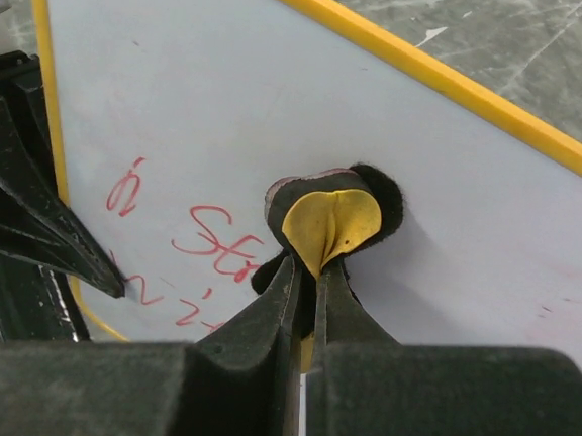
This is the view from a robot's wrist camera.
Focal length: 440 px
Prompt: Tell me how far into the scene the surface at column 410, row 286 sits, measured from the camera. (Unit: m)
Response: That's 0.155 metres.

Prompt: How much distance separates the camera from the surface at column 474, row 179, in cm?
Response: 12.0 centimetres, roughly.

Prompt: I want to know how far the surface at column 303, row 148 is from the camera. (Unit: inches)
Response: 5.3 inches, roughly.

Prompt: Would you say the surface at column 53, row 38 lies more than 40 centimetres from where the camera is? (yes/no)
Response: No

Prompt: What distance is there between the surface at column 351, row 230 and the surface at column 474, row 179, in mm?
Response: Straight line: 38 millimetres.

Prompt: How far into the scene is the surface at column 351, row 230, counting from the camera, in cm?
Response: The depth is 12.9 centimetres.

